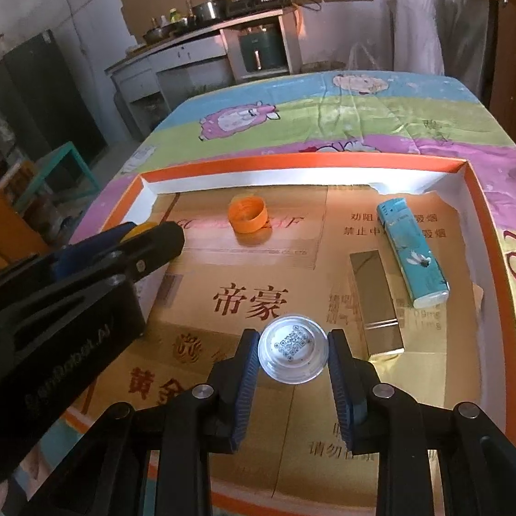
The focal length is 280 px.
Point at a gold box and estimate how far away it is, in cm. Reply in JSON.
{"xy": [375, 302], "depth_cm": 13.9}
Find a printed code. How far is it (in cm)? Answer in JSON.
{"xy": [293, 347], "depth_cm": 11.7}
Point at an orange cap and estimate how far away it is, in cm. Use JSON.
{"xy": [248, 215], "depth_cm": 21.2}
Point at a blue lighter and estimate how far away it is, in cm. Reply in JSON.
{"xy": [410, 252], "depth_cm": 15.9}
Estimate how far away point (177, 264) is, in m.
0.201
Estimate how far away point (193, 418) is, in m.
0.065
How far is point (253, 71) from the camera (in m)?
1.364
